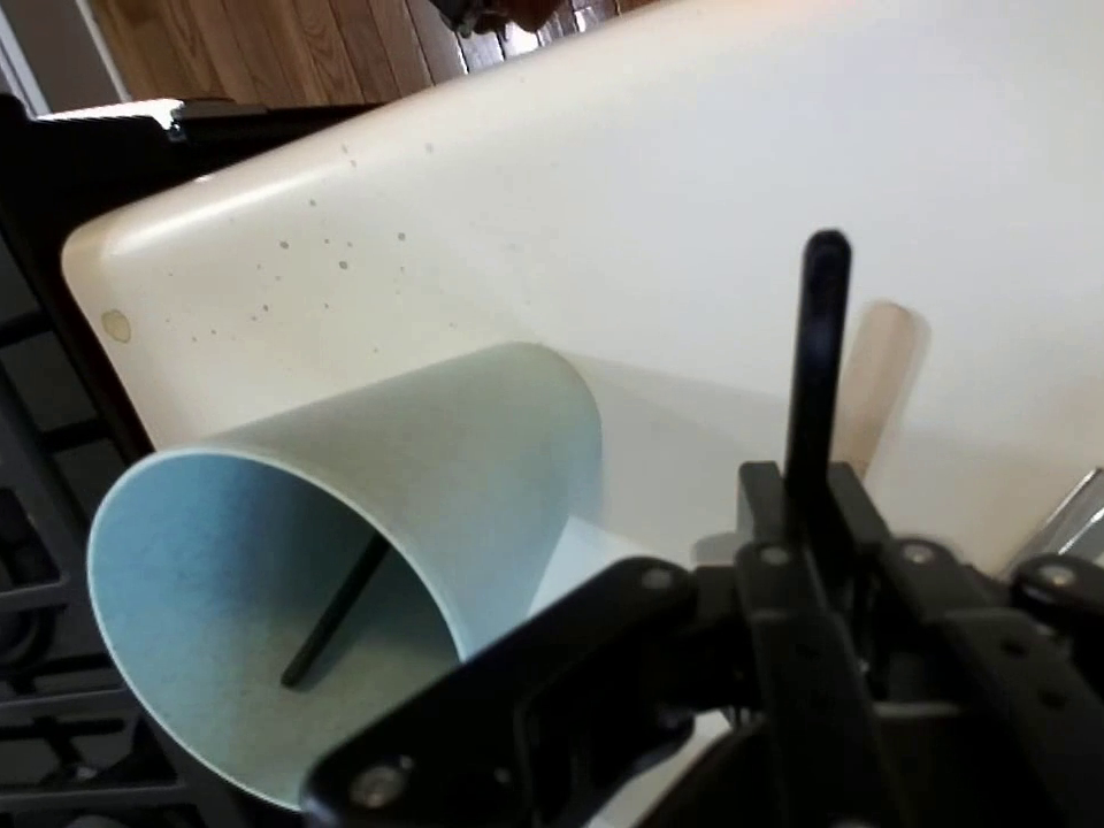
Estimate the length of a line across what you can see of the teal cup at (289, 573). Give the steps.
True size ~ 14.2 cm
Opposite edges: (139, 698), (557, 354)
Size in pixels = sqrt((557 - 139)**2 + (698 - 354)**2) = 541 px
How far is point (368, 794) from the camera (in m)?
0.08
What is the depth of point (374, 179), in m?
0.27
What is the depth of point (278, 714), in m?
0.20
